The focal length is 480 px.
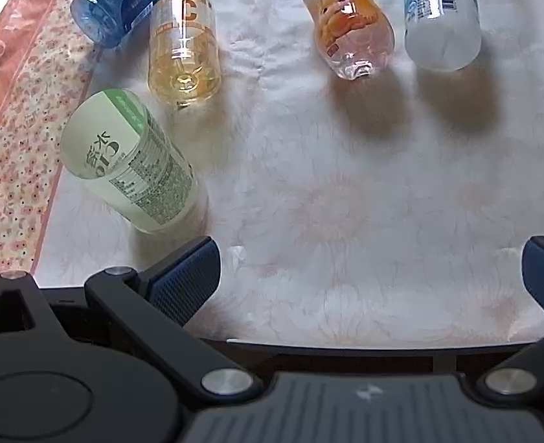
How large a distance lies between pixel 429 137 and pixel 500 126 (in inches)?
2.23

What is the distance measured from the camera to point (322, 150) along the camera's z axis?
35.7 centimetres

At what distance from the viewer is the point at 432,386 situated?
6.0cm

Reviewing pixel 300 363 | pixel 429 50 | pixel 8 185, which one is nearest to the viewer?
pixel 300 363

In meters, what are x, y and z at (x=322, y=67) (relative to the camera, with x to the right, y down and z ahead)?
(0.040, -0.127, 0.384)

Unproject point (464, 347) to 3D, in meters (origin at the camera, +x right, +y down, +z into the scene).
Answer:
(0.116, 0.084, 0.281)

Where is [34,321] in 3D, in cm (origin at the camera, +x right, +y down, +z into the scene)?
(-4.4, 2.0, 8.0)

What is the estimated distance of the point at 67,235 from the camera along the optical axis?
0.38 meters

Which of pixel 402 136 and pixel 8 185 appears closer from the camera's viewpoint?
pixel 402 136

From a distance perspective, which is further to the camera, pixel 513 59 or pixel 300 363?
pixel 513 59

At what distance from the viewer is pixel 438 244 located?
0.31 m

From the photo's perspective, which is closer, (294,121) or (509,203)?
(509,203)

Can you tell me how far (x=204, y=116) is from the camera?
0.39 metres

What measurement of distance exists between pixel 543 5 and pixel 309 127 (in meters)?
0.25

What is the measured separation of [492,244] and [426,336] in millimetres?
78

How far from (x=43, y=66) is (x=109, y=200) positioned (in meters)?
0.26

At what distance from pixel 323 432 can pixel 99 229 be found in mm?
348

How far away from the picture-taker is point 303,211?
34.3 centimetres

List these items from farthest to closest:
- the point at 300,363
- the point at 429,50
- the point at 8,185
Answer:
the point at 8,185
the point at 429,50
the point at 300,363

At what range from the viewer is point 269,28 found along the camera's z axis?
41.0cm

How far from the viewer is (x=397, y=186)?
335 millimetres

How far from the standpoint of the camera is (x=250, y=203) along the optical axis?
1.158 feet

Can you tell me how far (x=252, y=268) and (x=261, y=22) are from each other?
0.23m
